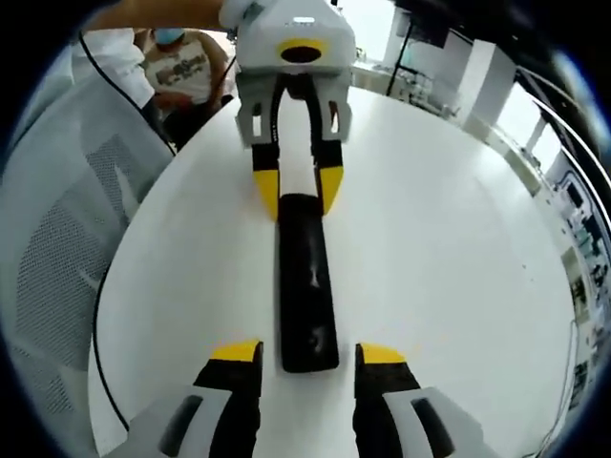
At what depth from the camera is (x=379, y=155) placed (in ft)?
0.911

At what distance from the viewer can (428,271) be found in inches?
6.92

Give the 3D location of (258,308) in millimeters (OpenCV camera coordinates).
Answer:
(-37, 49, 143)

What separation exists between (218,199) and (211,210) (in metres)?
0.015

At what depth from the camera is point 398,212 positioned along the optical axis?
21.3 cm

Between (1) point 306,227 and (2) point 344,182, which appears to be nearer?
(1) point 306,227

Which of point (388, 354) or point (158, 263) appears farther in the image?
point (158, 263)

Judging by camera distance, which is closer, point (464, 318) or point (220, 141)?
point (464, 318)

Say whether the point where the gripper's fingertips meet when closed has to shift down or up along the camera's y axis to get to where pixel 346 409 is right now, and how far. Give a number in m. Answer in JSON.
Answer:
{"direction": "down", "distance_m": 0.065}

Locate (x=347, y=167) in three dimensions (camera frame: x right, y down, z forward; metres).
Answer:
(0.054, -0.100, 0.247)

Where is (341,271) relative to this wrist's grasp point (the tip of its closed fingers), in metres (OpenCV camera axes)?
(0.017, -0.032, 0.040)

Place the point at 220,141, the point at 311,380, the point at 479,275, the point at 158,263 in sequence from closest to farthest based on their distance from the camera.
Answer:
the point at 311,380 < the point at 158,263 < the point at 479,275 < the point at 220,141

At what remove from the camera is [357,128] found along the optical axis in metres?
0.324

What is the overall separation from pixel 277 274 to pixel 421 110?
79.7cm

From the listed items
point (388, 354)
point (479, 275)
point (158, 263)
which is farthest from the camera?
point (479, 275)

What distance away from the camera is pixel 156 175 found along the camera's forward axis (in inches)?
8.54

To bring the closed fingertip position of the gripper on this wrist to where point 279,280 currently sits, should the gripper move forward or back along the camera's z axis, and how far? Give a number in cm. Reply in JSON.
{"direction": "forward", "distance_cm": 2.9}

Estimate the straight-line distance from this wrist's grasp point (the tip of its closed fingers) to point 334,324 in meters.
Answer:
0.009

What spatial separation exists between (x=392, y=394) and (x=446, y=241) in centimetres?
20.7

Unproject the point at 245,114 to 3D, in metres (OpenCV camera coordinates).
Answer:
(-0.047, -0.099, 0.125)

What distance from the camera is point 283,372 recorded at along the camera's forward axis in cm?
12.0

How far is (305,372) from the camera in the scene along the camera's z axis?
0.111 meters

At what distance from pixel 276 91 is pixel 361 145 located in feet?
0.674

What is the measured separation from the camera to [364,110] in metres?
0.398

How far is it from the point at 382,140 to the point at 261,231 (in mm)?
280

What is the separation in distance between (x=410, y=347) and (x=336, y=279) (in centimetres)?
8.8

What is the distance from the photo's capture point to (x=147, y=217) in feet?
0.573
